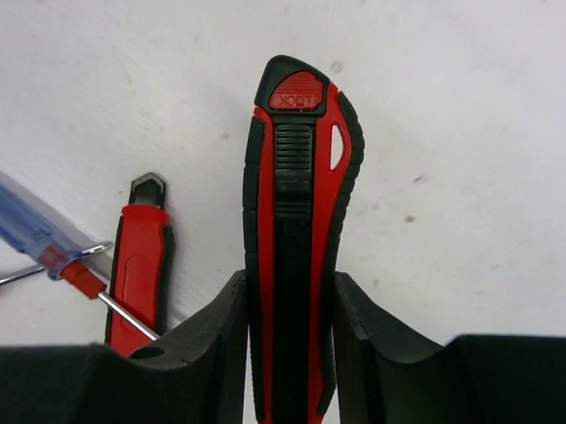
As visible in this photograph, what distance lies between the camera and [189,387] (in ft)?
0.195

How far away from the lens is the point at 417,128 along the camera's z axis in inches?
9.40

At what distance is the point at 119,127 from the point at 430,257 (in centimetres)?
20.6

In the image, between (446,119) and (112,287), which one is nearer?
(112,287)

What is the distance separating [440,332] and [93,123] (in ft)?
0.820

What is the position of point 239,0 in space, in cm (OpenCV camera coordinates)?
(-2.6, -12.5, 22.6)

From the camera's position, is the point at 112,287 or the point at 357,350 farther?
the point at 112,287

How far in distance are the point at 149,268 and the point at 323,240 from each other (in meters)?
0.121

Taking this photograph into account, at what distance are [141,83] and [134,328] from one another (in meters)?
0.139

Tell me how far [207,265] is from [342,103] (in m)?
0.139

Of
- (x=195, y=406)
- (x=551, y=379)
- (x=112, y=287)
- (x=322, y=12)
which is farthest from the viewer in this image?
(x=322, y=12)

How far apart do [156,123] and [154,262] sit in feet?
0.264

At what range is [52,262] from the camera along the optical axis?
0.659 feet

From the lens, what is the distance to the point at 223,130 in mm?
228

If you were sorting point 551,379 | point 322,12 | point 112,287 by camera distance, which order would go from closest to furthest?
point 551,379 → point 112,287 → point 322,12

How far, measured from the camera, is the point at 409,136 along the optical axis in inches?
9.38

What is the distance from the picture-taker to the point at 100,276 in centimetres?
22.3

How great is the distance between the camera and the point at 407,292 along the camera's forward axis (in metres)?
0.241

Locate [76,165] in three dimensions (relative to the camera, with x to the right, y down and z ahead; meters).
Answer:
(-0.118, -0.026, 0.221)

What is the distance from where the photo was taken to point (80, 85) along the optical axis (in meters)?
0.220

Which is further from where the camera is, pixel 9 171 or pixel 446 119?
pixel 446 119

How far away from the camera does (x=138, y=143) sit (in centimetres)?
22.3

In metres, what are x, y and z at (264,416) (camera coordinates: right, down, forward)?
(-0.007, 0.078, 0.142)
